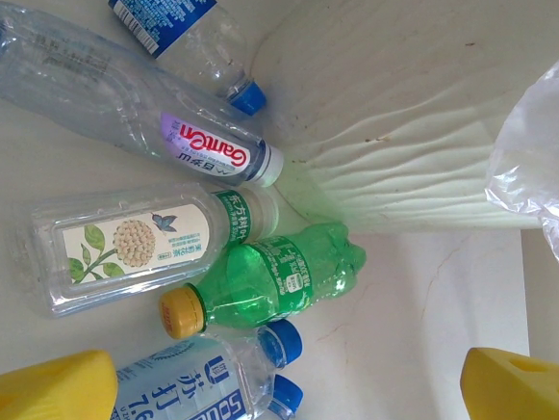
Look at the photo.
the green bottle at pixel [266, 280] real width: 52 mm.
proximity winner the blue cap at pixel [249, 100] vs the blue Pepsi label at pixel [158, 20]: The blue Pepsi label.
